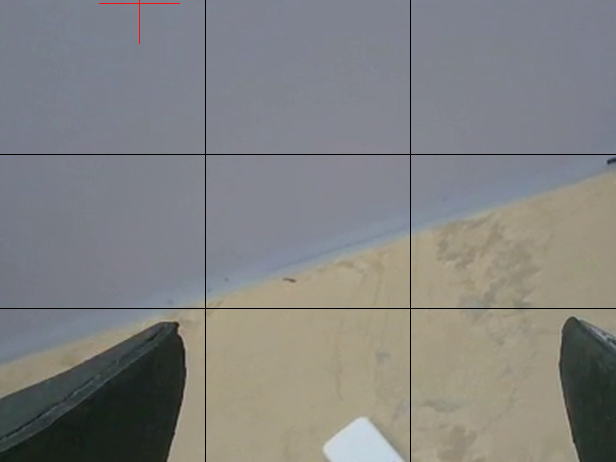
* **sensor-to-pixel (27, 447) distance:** 3.4 inches
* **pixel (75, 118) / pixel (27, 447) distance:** 27.8 inches
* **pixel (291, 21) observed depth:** 26.7 inches
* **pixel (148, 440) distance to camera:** 5.0 inches
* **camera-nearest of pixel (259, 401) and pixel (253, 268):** pixel (259, 401)
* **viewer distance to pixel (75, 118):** 29.2 inches
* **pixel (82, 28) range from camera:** 26.8 inches
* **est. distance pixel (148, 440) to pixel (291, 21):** 23.9 inches
